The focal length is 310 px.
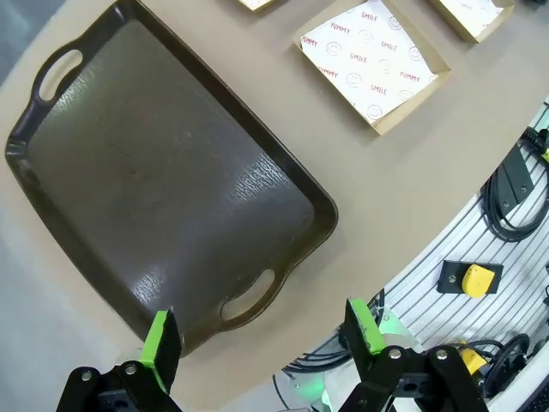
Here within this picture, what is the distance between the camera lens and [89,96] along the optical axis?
0.33 metres

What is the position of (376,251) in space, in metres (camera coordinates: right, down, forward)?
(0.121, 0.048, 0.352)

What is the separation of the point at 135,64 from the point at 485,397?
0.91m

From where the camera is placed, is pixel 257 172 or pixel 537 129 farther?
pixel 537 129

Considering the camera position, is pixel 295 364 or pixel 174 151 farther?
pixel 295 364

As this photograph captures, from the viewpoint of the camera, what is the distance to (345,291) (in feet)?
1.17

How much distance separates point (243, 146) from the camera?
337 mm

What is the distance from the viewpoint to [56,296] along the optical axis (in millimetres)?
367

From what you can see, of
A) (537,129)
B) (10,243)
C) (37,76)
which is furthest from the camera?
(537,129)

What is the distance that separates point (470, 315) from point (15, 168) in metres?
0.82

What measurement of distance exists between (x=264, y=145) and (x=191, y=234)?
13.1cm

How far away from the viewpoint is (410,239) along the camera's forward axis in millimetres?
350

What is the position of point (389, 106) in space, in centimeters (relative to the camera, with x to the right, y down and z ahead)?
(13.5, -12.1, 33.0)

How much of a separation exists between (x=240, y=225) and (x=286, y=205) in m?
0.06

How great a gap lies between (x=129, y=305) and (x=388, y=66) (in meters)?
0.44

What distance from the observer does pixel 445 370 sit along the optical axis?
0.258 ft

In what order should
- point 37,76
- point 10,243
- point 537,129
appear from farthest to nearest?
point 537,129
point 10,243
point 37,76

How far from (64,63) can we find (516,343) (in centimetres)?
99.3

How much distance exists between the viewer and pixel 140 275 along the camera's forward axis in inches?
14.09

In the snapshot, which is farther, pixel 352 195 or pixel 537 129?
pixel 537 129

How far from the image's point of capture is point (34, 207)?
32.4 cm

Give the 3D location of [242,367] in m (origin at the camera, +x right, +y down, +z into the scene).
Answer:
(-0.042, 0.207, 0.372)

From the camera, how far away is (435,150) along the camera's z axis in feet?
1.10
